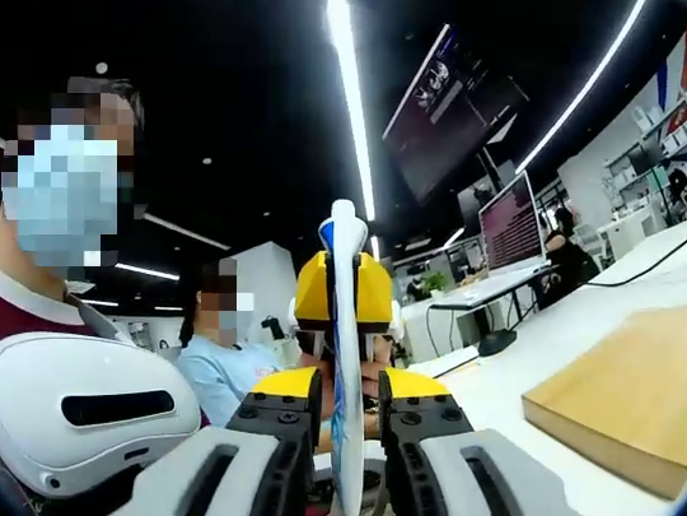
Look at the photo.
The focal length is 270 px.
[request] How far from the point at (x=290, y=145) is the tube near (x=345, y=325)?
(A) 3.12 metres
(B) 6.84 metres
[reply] A
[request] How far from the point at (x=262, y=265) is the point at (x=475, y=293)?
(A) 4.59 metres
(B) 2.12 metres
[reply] A
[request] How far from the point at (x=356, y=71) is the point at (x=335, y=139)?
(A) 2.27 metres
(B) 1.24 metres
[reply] B
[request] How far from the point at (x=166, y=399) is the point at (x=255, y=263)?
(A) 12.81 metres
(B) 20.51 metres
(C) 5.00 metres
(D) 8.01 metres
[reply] C
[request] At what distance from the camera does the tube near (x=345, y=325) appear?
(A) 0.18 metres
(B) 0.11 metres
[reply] B
